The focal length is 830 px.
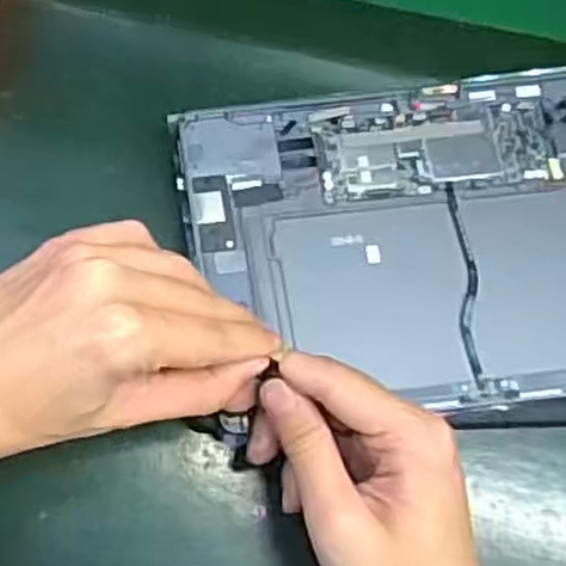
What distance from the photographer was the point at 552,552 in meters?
0.439

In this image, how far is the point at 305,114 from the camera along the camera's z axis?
0.446 meters

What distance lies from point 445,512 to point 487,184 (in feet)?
0.583

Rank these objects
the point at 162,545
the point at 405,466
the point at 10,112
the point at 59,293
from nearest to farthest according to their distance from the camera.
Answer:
1. the point at 59,293
2. the point at 405,466
3. the point at 162,545
4. the point at 10,112

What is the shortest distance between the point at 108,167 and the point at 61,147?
0.030 metres

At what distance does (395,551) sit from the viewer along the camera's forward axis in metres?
0.349

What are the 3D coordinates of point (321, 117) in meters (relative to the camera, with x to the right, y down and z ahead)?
(0.020, -0.089, 0.447)

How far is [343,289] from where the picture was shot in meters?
0.432

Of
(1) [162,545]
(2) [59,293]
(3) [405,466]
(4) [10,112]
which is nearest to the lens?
(2) [59,293]

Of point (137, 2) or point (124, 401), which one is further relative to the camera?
point (137, 2)

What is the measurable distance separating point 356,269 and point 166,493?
0.146 metres

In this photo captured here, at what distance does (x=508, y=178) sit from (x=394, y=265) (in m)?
0.078

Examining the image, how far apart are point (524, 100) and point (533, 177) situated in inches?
1.74

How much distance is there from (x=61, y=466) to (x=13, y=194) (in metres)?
0.148

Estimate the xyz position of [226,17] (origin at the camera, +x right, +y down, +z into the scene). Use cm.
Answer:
(-3.3, -15.8, 48.0)

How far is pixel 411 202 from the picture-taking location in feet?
1.467

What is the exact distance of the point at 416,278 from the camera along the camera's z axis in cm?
44.0

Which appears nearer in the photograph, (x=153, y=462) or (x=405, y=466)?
(x=405, y=466)

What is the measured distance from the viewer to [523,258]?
1.478 ft

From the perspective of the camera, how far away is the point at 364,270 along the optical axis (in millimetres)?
437

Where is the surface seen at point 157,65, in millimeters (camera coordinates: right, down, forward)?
(-72, -125, 460)

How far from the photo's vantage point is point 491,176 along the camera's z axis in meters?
0.456

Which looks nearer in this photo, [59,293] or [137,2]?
[59,293]
